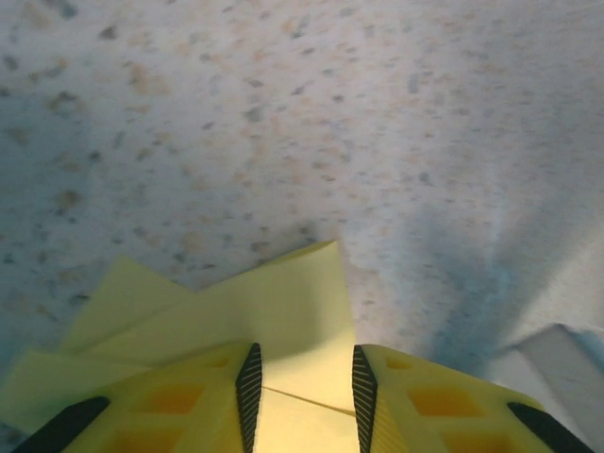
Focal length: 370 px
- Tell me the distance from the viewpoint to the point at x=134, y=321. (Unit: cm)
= 7.6
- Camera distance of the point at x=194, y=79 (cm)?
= 7.7
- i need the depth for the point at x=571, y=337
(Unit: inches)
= 3.8
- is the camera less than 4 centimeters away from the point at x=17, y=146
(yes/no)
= no
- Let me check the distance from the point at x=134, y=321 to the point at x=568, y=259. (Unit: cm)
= 28.2
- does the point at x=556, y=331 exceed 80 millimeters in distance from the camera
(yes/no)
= yes
